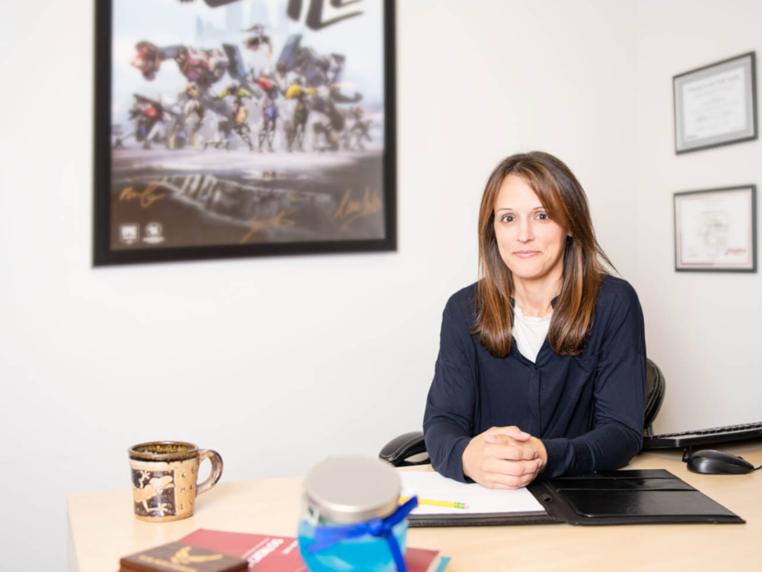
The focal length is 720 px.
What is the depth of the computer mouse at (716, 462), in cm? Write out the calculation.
Edges: (686, 465), (753, 465)
Actual size across the view ≈ 13.3 cm
Size in the image = 753 - 686 = 67 px
Depth = focal length * actual size / size in the image = 720 * 13.3 / 67 = 142.9 cm
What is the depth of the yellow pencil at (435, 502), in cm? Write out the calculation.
Edges: (411, 499), (466, 507)
Actual size across the view ≈ 9.2 cm
Size in the image = sqrt((466 - 411)^2 + (507 - 499)^2) = 56 px
Depth = focal length * actual size / size in the image = 720 * 9.2 / 56 = 118.3 cm
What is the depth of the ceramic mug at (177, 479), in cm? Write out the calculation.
Edges: (130, 473), (222, 473)
Actual size across the view ≈ 14.5 cm
Size in the image = 222 - 130 = 92 px
Depth = focal length * actual size / size in the image = 720 * 14.5 / 92 = 113.5 cm
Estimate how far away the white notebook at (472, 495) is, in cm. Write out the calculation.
Edges: (402, 494), (533, 494)
Actual size across the view ≈ 22.5 cm
Size in the image = 533 - 402 = 131 px
Depth = focal length * actual size / size in the image = 720 * 22.5 / 131 = 123.7 cm
